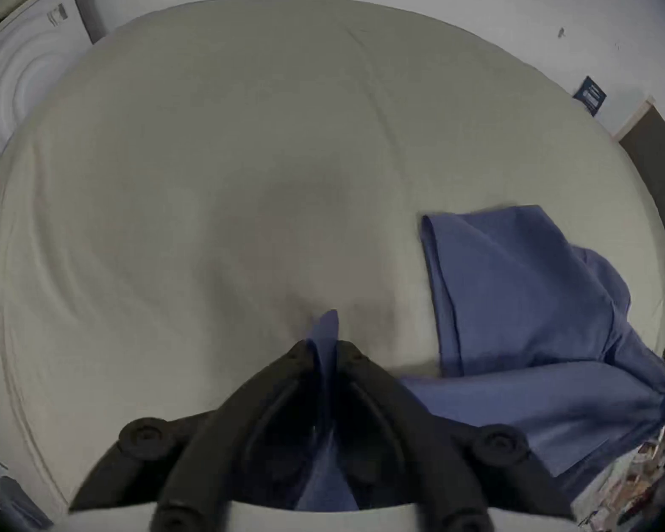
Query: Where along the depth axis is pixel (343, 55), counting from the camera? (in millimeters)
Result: 221 millimeters
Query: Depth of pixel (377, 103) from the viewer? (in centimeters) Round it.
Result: 19 centimeters
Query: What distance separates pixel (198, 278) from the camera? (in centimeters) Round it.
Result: 13 centimeters
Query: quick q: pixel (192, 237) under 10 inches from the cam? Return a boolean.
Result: true
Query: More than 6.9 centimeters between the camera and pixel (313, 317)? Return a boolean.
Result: true
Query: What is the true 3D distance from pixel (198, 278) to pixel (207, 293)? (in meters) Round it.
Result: 0.01 meters
